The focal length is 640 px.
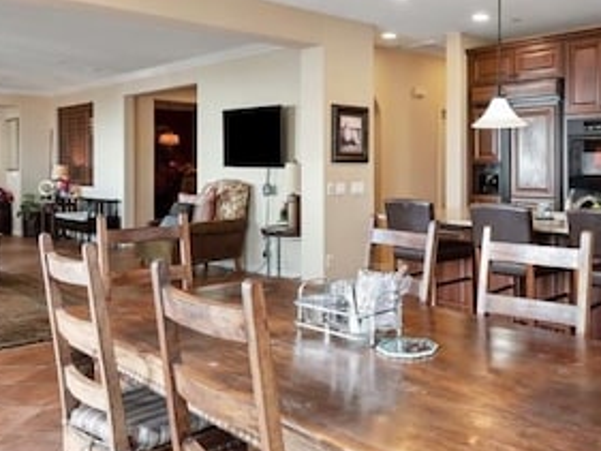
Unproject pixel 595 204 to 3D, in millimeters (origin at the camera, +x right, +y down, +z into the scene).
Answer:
(2200, -157, 4516)

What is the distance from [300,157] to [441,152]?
7.37 ft

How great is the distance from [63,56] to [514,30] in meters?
5.54

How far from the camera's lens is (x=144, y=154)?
412 inches

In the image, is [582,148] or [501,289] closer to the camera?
[501,289]

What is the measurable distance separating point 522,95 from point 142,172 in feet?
21.1

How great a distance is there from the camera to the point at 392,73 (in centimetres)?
736

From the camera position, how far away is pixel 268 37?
5532 millimetres

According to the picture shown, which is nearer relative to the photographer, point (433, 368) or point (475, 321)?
point (433, 368)

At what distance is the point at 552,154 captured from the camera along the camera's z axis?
5688mm

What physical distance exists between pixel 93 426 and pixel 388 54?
6.05m

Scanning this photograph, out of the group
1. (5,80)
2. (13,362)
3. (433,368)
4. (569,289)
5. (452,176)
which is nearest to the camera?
(433,368)

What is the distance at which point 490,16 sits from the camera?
5.61 metres

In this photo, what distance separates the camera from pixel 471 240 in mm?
3956

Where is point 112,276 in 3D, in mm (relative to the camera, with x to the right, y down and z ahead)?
(-698, 187, 2627)

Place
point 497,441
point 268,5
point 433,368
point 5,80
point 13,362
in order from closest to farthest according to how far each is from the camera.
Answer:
1. point 497,441
2. point 433,368
3. point 13,362
4. point 268,5
5. point 5,80

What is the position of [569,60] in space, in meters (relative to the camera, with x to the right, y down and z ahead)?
(2.47, -1.51, 5.51)

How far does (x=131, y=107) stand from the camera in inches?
405

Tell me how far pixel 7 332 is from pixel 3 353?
570 mm

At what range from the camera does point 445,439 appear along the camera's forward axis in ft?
3.95

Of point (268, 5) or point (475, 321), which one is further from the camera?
point (268, 5)

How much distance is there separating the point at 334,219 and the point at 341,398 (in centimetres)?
469

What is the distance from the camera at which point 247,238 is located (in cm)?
783
